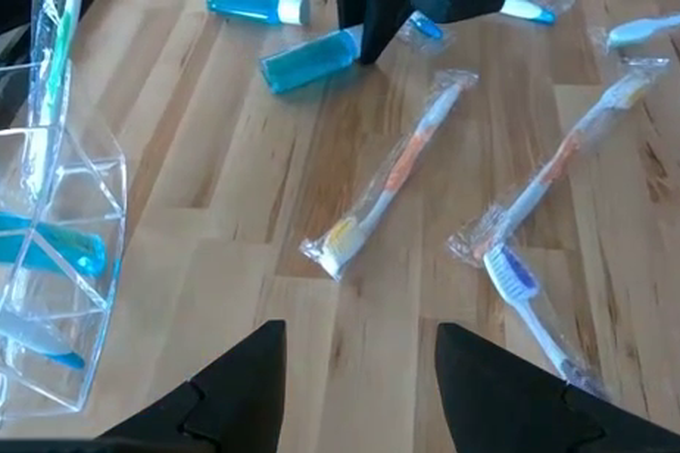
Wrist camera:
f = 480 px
Trimming the picture strip by strip from its top, does the tube at (0, 234) survive longer than the teal toothbrush at (59, 44)?
yes
After a horizontal flip of this photo, the teal toothbrush at (59, 44) would be on which side of the gripper: right or left?
right
With x increasing rightward, is the step dx from the image centre to the teal toothbrush at (59, 44) positive?
no
